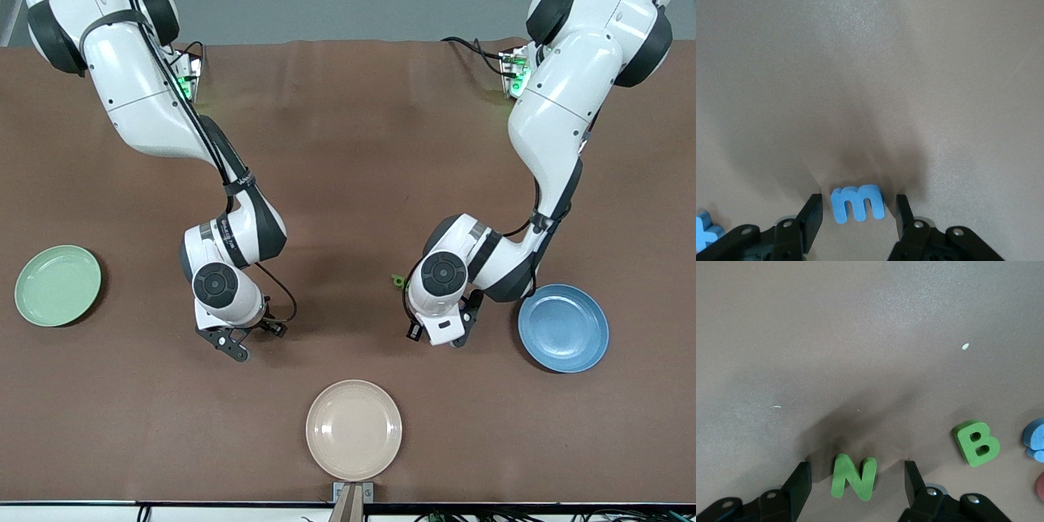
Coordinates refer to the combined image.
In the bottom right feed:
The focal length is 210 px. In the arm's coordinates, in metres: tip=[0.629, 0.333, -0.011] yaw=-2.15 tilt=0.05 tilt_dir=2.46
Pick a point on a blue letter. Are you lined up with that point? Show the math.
Blue letter: pixel (1036, 437)
Where the gripper would land: (857, 468)
Error right in the picture ≈ 0.126 m
Error up in the picture ≈ 0.030 m
Picture right, in the arm's axes = (cos(yaw), sin(yaw)) = (cos(-2.15), sin(-2.15)) = (-0.547, -0.837)
Picture up, in the arm's axes = (-sin(yaw), cos(yaw)) = (0.837, -0.547)
Move = error right · picture right + error up · picture up = 0.126 · (-0.547, -0.837) + 0.030 · (0.837, -0.547) = (-0.044, -0.122) m
Goal = tip + move = (0.629, 0.333) + (-0.044, -0.122) = (0.585, 0.211) m
Length of the move = √((-0.044)² + (-0.122)²) = 0.130 m
Lined up (within 0.02 m)? 0.130 ≥ 0.02, so no
